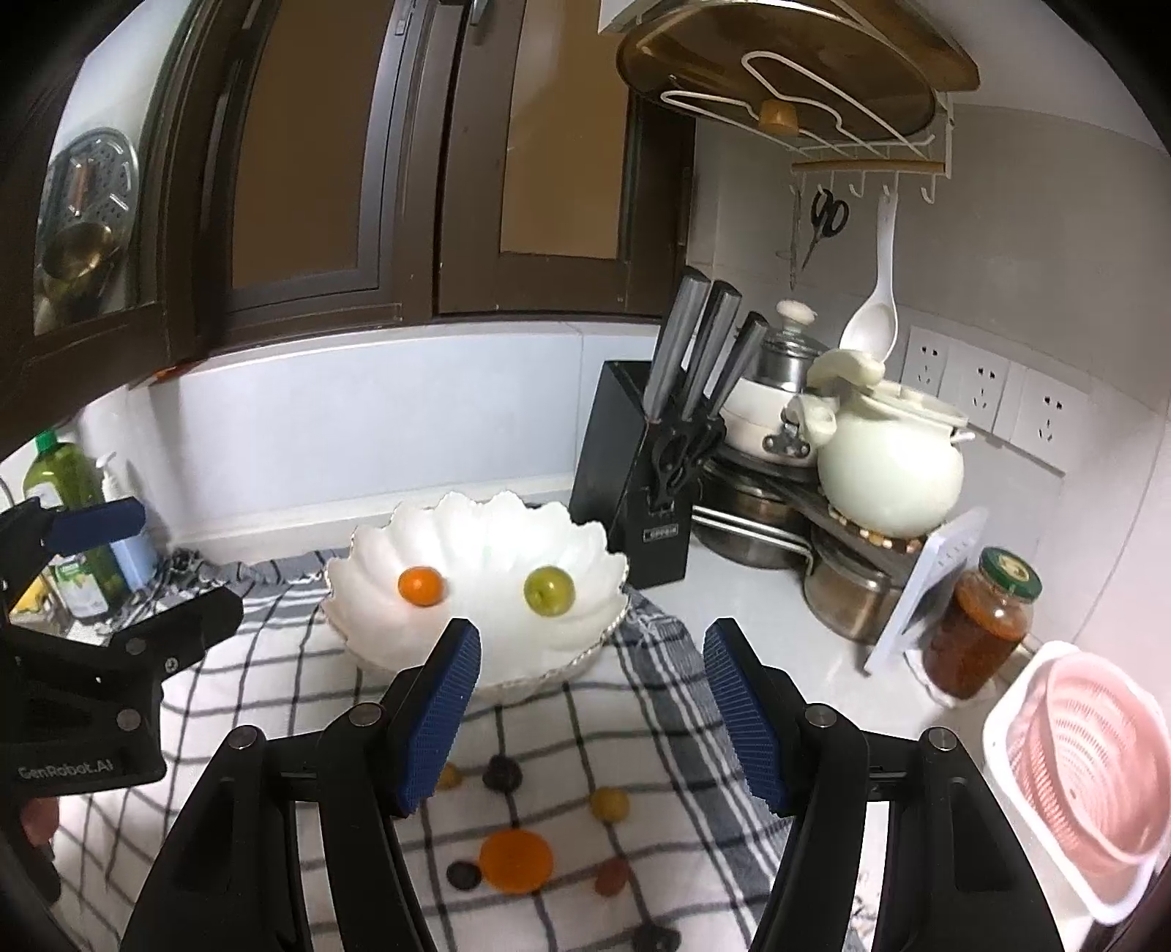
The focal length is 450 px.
- If a crop box centered on the black knife block @ (615,474) were slid until it was centered on the small orange fruit @ (421,583), would it slide right or left?
Options: right | left
- left
- Supposing the image were spun a quarter turn four times, would the small orange fruit @ (421,583) lie to the left or right of the black knife block @ (615,474)?
Options: left | right
- left
